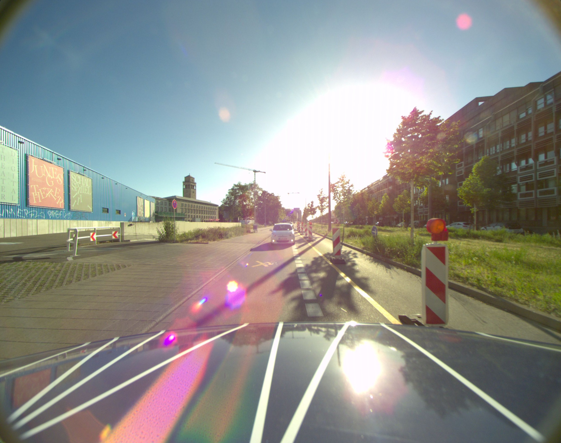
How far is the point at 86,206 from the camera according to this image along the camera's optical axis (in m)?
24.1

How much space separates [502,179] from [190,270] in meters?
40.0

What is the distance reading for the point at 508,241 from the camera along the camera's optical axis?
13.6m

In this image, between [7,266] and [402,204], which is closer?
[7,266]

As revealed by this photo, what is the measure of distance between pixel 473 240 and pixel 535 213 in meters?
27.8

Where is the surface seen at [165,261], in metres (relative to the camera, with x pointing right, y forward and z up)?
(-4.65, 7.86, -1.50)

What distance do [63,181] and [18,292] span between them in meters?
23.8

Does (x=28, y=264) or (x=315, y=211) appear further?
(x=315, y=211)

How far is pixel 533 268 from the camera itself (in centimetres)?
589

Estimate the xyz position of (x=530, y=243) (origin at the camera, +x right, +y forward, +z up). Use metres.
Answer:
(15.61, 12.37, -1.22)

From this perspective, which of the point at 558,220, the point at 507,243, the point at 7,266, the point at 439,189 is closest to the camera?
the point at 7,266

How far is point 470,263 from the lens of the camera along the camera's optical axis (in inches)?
242

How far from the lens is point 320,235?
70.0 ft

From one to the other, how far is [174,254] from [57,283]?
4.36m

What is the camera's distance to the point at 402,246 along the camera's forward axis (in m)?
7.55

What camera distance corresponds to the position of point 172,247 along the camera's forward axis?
1171 cm

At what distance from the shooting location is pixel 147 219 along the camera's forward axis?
48777 millimetres

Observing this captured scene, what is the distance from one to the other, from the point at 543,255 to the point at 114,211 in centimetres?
4468

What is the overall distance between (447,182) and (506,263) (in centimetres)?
4985

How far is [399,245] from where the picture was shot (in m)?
7.48

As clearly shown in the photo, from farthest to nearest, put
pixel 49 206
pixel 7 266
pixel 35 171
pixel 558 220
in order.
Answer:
pixel 558 220
pixel 49 206
pixel 35 171
pixel 7 266

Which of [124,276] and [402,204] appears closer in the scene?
[124,276]

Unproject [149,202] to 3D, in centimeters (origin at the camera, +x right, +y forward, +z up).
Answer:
(-3347, 4970, 538)
